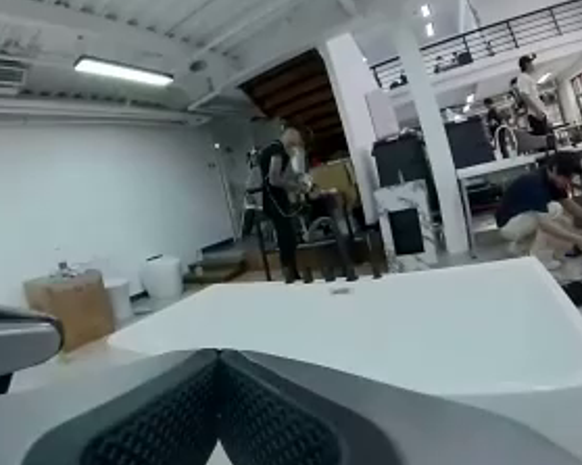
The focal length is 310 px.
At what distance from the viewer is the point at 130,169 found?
152.24 inches

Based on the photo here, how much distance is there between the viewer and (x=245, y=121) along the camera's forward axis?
5.346 meters

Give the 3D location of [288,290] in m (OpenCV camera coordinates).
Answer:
(-0.006, 0.257, 1.410)

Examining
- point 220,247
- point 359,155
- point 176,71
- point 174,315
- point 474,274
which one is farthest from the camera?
point 220,247

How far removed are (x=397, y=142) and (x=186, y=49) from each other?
98.77 inches

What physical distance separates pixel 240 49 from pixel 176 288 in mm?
3193

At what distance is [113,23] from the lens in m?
2.092

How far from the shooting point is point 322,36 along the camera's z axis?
10.487 feet

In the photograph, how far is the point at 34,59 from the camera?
1.990 meters

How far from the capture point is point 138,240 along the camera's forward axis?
153.69 inches

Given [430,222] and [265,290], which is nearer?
[265,290]

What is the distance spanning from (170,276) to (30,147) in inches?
90.61

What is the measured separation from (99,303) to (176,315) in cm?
189.2

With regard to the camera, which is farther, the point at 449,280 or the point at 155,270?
the point at 155,270

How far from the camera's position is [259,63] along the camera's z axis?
3.534 meters

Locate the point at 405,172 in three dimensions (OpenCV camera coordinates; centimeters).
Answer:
(125.4, -62.8, 339.4)

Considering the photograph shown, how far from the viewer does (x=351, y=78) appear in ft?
13.213

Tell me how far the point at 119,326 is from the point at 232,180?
3.314 metres

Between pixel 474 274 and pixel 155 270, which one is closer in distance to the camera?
pixel 474 274

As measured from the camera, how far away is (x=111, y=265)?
3.524 m

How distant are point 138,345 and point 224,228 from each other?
4499 mm

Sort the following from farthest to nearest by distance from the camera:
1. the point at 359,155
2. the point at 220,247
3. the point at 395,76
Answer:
the point at 395,76
the point at 220,247
the point at 359,155

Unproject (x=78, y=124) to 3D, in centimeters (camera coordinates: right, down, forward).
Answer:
(-262.6, -132.6, 320.5)
